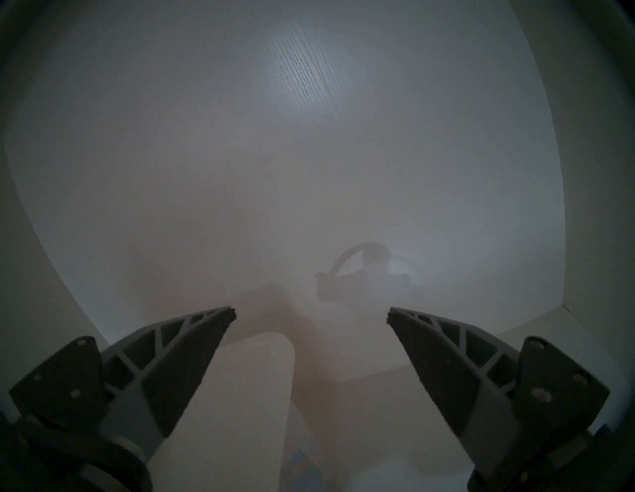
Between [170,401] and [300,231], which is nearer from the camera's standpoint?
[170,401]

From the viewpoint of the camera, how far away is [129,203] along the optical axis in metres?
0.360

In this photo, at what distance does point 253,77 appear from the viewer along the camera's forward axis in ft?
0.930

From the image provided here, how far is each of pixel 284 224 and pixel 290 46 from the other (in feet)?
0.757

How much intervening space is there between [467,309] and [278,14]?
521mm

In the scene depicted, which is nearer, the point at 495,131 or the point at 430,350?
the point at 430,350

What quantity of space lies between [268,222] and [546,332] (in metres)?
0.521

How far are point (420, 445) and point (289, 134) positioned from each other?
1.584ft

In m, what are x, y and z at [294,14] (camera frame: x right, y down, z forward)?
(-0.024, -0.278, 0.251)

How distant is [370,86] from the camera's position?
0.279 m

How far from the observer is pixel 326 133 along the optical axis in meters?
0.304

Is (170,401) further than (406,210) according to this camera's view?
No

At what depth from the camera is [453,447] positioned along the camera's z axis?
0.278 m

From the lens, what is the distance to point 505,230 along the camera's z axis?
33.3cm

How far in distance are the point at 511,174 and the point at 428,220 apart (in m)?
0.136

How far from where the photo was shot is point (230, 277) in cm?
39.9

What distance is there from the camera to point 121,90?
0.959 feet

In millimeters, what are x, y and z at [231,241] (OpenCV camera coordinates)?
(-129, -2, 373)

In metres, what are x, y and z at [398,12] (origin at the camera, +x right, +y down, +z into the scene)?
(0.103, -0.280, 0.240)

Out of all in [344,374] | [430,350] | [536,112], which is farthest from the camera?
[344,374]

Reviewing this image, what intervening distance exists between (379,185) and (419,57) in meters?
0.166

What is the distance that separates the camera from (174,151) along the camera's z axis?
32.5cm

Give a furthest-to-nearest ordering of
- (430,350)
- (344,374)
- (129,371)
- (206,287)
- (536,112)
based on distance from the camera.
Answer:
(344,374)
(206,287)
(536,112)
(430,350)
(129,371)
